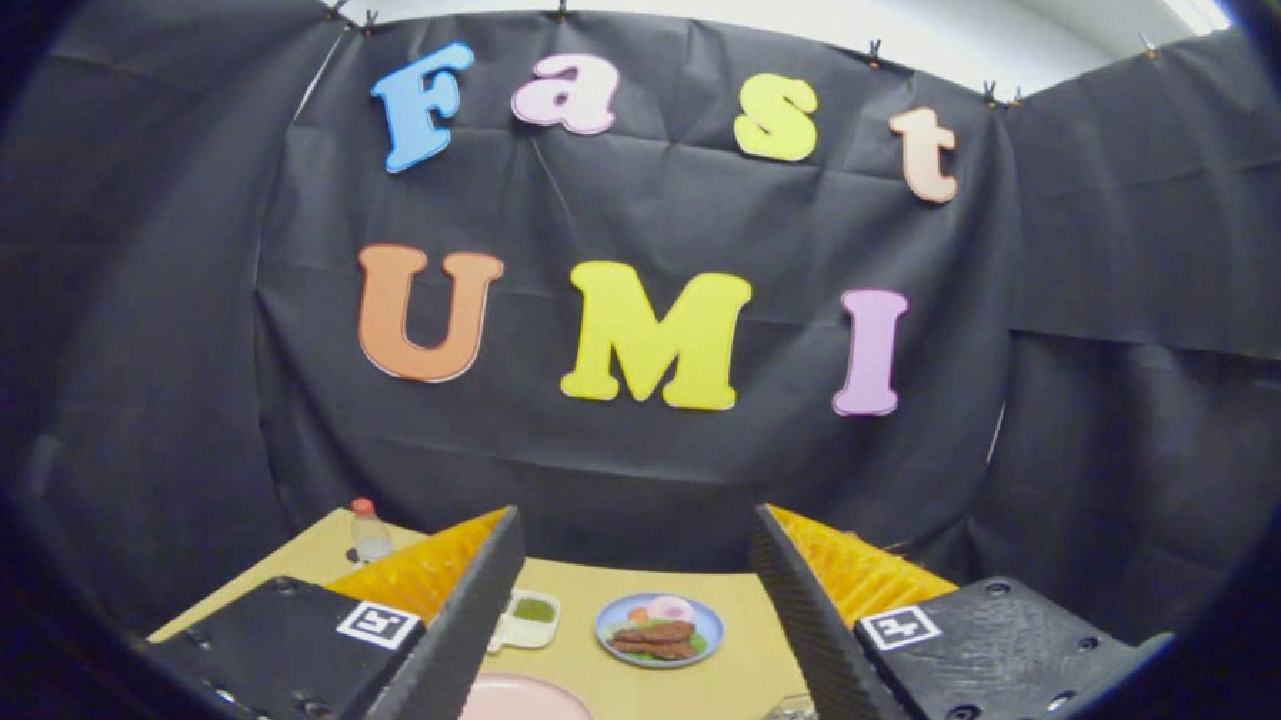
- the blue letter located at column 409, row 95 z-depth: 36.3 in
